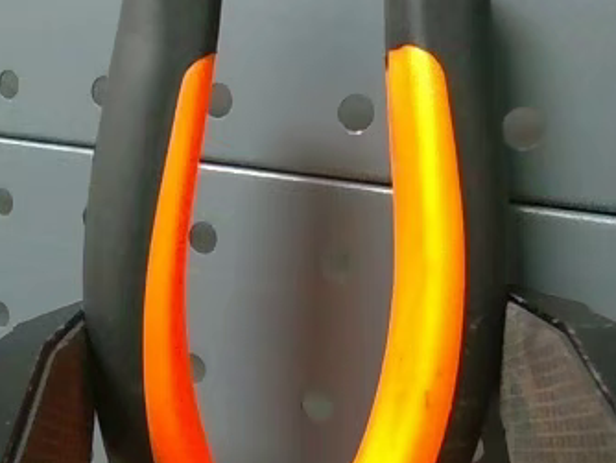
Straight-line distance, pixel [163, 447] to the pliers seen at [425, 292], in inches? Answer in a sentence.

The distance separating pixel [163, 447] and the pliers seen at [425, 292] is roughly 1.4 in.

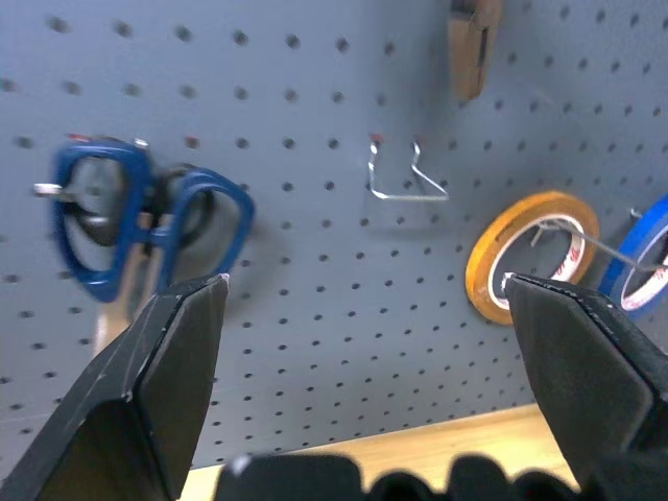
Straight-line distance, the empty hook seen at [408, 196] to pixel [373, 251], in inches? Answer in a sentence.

The distance separating the empty hook seen at [408, 196] and pixel [373, 251] is roughly 1.6 in.

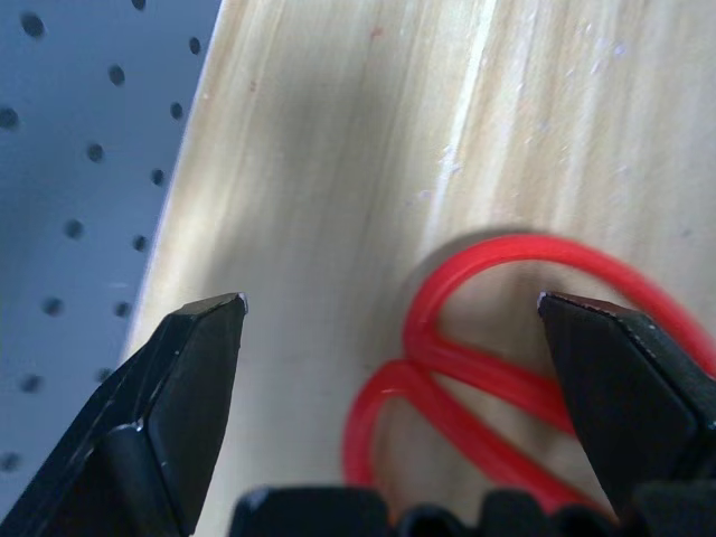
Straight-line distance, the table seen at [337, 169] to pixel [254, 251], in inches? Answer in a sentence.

The distance separating the table seen at [337, 169] and pixel [254, 251] is roughly 1.5 in.

